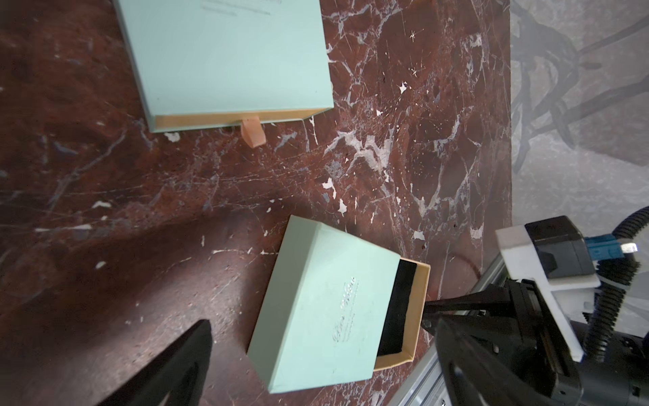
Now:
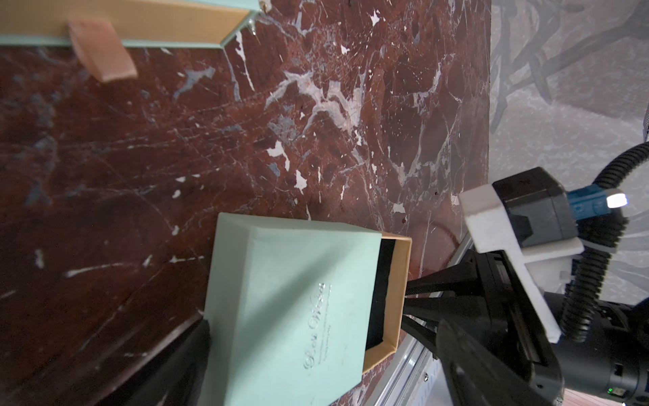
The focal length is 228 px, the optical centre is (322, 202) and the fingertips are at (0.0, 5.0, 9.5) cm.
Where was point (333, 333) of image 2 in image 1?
[356, 322]
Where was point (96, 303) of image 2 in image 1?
[223, 272]
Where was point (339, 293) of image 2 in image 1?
[364, 290]
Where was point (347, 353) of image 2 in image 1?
[364, 344]
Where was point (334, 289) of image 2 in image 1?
[361, 286]
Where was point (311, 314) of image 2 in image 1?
[342, 297]
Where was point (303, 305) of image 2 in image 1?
[337, 287]
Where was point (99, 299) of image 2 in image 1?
[224, 270]
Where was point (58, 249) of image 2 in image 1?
[211, 236]
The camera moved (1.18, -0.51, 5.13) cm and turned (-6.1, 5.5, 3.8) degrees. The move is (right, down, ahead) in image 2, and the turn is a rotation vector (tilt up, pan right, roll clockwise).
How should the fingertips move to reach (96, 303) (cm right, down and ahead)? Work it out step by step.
Match in image 1: (223, 272)
Lens distortion: small
Without the rotation = (223, 272) rotated by (6.1, -5.5, -3.8) degrees = (203, 256)
Disparity in x = 203 - 96 = 107 px
Pixels from centre = 203 - 322 = -119 px
Depth = (focal length * move right - pixels from centre * move ahead) / disparity = (228 * 1.18 - (-119) * 5.13) / 107 = (269.04 - (-610.47)) / 107 = 879.51 / 107 = 8.2 cm
Right of the camera: about -8.2 cm
Down from the camera: about 3.4 cm
Offset = (right, down, depth) - fingertips = (-8.2, 3.4, 8.2) - (0.0, 5.0, 9.5) = (-8.2, -1.6, -1.3) cm
If I closed now, would that point be between the fingertips? no
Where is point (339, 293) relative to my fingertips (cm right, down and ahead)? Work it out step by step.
Match in image 1: (364, 290)
Lens distortion: small
Without the rotation = (364, 290) rotated by (6.1, -5.5, -3.8) degrees = (345, 260)
Disparity in y = 260 - 293 = -33 px
Pixels from centre = 260 - 202 = 58 px
Depth = (focal length * move down - pixels from centre * move ahead) / disparity = (228 * (-0.51) - 58 * 5.13) / (-33) = (-116.28 - 297.54) / (-33) = -413.82 / (-33) = 12.5 cm
Right of the camera: about 0.9 cm
Down from the camera: about 4.7 cm
Offset = (right, down, depth) - fingertips = (0.9, 4.7, 12.5) - (0.0, 5.0, 9.5) = (0.9, -0.3, 3.0) cm
If I closed now, would that point be between the fingertips? no
